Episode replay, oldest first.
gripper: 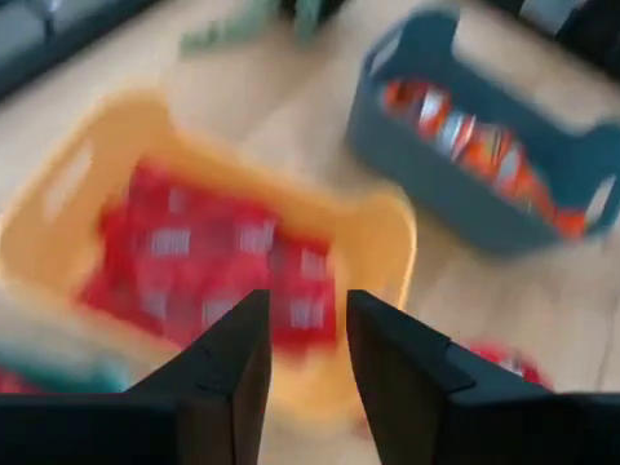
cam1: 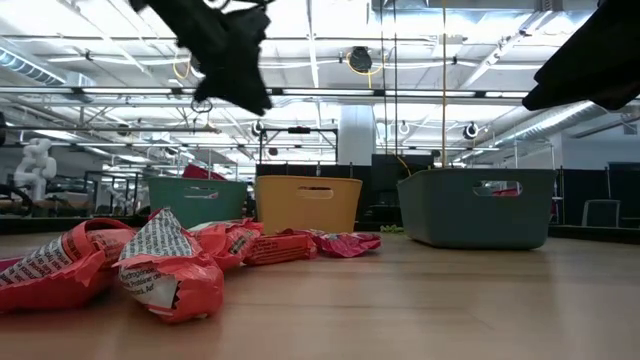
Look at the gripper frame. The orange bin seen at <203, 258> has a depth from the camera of 27.4 cm.
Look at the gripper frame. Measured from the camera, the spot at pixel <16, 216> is 19.8 cm away.
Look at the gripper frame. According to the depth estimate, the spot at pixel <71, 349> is 24.5 cm from the camera.
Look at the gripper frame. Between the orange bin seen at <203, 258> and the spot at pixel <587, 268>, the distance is 31.7 cm.
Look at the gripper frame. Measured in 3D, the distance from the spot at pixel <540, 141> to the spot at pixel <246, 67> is 27.0 cm.
